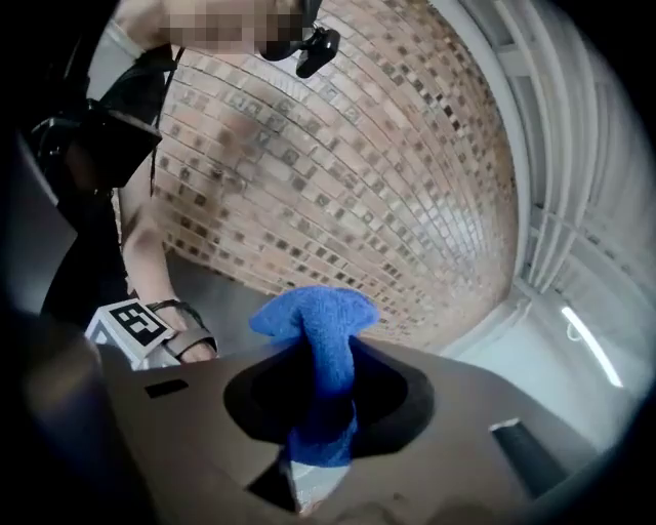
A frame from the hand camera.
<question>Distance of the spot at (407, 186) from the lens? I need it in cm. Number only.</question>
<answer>58.5</answer>
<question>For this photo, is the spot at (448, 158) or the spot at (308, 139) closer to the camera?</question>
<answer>spot at (308, 139)</answer>
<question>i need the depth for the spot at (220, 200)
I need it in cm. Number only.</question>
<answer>48.1</answer>
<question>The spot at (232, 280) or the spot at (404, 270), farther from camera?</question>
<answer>spot at (404, 270)</answer>
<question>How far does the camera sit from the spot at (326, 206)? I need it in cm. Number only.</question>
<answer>59.4</answer>
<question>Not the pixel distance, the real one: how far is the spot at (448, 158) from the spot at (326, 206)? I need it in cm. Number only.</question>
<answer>60.6</answer>
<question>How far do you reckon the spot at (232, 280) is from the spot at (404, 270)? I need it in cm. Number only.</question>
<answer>97.9</answer>
